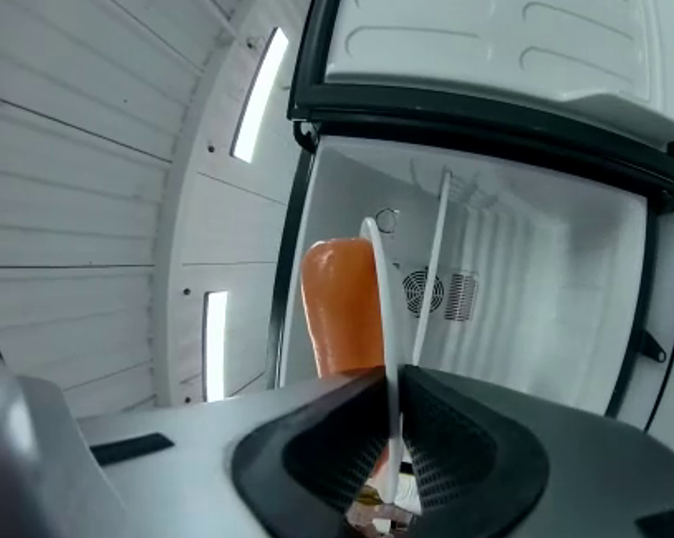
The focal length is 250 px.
Prompt: The point at (441, 172) and the point at (341, 326): which of them is farther from the lens? Answer in JSON.
Response: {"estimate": "point at (441, 172)"}

Prompt: The point at (265, 146) and the point at (232, 55): which of them is farther from the lens? Answer in JSON.
Response: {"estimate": "point at (265, 146)"}

Prompt: The point at (226, 346) and the point at (464, 360): which of them is farther from the lens? Answer in JSON.
Response: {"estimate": "point at (226, 346)"}

Prompt: Tell me the distance from the camera to the point at (360, 91). Report lengths in centimetres. Answer in JSON.
Response: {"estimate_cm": 20.2}

Prompt: What's the length of the vector from the point at (464, 360) to the point at (341, 326)? Report lengths in centimetres. Answer in JSON.
Response: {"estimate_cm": 40.6}

